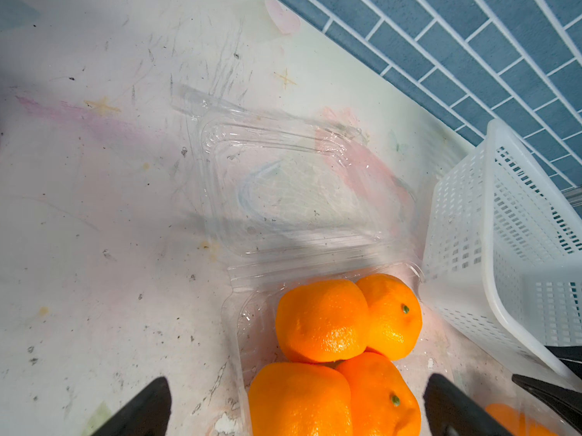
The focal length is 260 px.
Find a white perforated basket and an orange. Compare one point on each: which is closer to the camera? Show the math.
White perforated basket: at (521, 285), depth ≈ 48.6 cm
Orange: at (300, 394), depth ≈ 15.8 cm
Comparison: 15.8 < 48.6
Closer: orange
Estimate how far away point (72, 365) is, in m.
0.16
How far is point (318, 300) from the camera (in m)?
0.19
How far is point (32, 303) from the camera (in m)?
0.16
